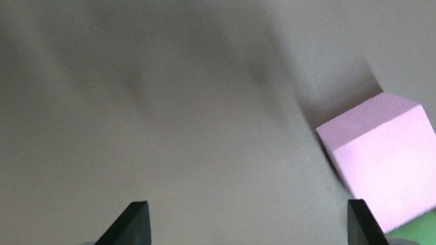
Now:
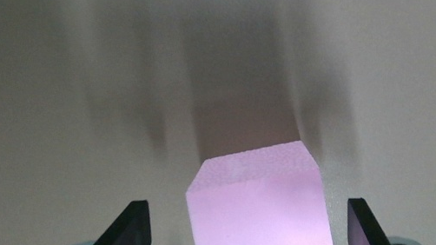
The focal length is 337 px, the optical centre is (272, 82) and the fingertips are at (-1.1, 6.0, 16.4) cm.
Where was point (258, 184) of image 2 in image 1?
[381, 129]
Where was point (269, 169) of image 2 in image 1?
[382, 118]
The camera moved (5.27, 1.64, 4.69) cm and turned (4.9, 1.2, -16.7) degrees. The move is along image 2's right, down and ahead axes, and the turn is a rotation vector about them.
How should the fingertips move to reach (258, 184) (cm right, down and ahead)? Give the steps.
Match in image 1: (381, 129)
Lens distortion: small
With the camera's turn undone = (381, 129) rotated by (-4.9, -1.2, 16.7) degrees = (353, 187)
Disparity in x = 353 - 258 = 95 px
Pixels from centre = 353 - 272 = 81 px
Depth = (focal length * move right - pixels from centre * move ahead) / disparity = (337 * 5.27 - 81 * 4.69) / 95 = (1775.99 - 379.89) / 95 = 1396.1 / 95 = 14.7 cm
Right of the camera = (x - centre x) * depth / focal length = (258 - 272) * 14.7 / 337 = -0.6 cm
Down from the camera = (y - centre y) * depth / focal length = (184 - 82) * 14.7 / 337 = 4.4 cm
From the fingertips = (right, down, depth) - fingertips = (-0.6, 4.4, 14.7) - (-1.1, 6.0, 16.4) = (0.5, -1.6, -1.7) cm
Between the fingers? maybe
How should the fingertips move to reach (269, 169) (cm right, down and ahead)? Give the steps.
Match in image 1: (382, 118)
Lens distortion: small
With the camera's turn undone = (382, 118) rotated by (-4.9, -1.2, 16.7) degrees = (357, 176)
Disparity in x = 357 - 269 = 88 px
Pixels from centre = 357 - 272 = 85 px
Depth = (focal length * move right - pixels from centre * move ahead) / disparity = (337 * 5.27 - 85 * 4.69) / 88 = (1775.99 - 398.65) / 88 = 1377.34 / 88 = 15.7 cm
Right of the camera = (x - centre x) * depth / focal length = (269 - 272) * 15.7 / 337 = -0.1 cm
Down from the camera = (y - centre y) * depth / focal length = (169 - 82) * 15.7 / 337 = 4.1 cm
From the fingertips = (right, down, depth) - fingertips = (-0.1, 4.1, 15.7) - (-1.1, 6.0, 16.4) = (1.0, -1.9, -0.7) cm
Between the fingers? no
